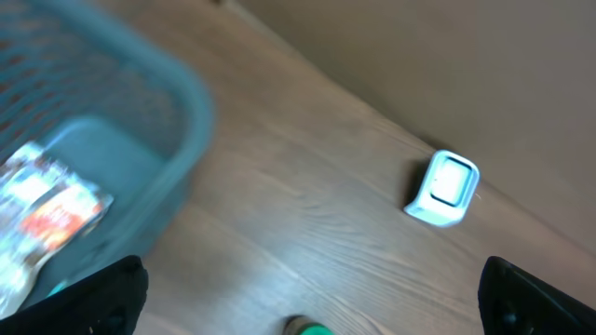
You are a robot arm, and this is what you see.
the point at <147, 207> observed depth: 24.0cm
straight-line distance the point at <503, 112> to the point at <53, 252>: 71.6cm
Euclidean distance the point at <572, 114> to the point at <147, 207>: 58.2cm
